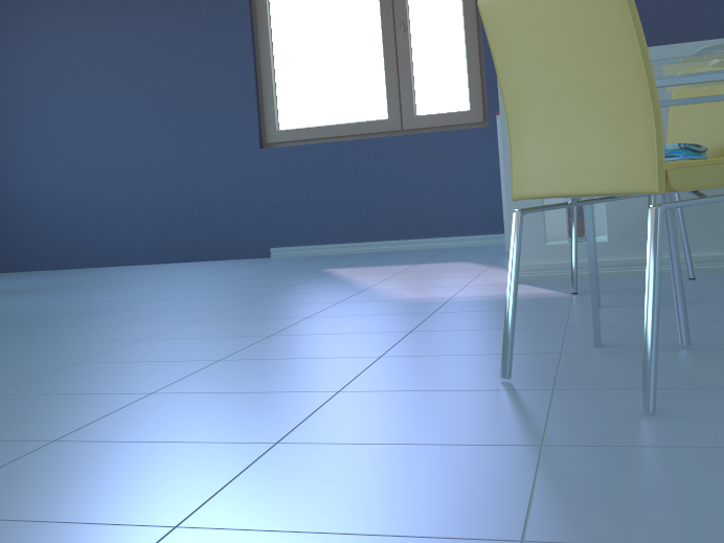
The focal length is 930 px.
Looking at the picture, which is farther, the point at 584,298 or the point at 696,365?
the point at 584,298

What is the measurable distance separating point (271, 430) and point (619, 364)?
730 millimetres

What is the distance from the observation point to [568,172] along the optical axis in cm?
157

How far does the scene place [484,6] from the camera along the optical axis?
5.44ft

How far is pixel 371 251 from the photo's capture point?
585 cm

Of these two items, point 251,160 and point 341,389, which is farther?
point 251,160

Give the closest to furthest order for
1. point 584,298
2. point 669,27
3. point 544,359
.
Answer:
point 544,359, point 584,298, point 669,27

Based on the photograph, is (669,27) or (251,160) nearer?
(669,27)

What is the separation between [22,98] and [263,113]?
5.89 feet

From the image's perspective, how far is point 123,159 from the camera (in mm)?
6219

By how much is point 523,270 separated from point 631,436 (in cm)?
215

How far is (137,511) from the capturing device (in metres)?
1.13

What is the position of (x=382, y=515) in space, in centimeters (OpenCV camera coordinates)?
(2, 28, 107)

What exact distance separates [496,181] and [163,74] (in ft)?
7.59

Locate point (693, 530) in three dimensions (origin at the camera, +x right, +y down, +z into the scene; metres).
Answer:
(0.33, 0.26, 0.98)

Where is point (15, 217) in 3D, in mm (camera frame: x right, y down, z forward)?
(-2479, -386, 6469)

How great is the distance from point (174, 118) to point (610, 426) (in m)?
5.13

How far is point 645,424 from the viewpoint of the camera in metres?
1.39

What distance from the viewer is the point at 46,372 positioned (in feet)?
7.11

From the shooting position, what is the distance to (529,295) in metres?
3.03

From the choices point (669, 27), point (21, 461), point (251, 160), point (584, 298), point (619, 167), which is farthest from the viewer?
point (251, 160)

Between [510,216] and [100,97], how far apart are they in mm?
3745

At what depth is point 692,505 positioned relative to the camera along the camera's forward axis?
1048mm
